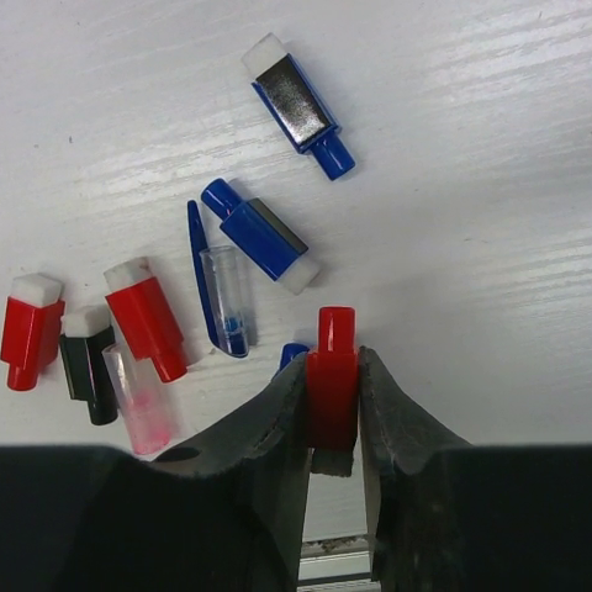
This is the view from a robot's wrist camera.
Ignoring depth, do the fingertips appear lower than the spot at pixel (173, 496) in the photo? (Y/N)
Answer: N
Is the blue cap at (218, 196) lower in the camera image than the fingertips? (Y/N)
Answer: N
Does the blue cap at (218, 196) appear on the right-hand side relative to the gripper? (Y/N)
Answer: N
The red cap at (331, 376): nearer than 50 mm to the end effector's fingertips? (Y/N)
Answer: Y
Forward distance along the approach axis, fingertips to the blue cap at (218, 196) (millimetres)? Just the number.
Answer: 31
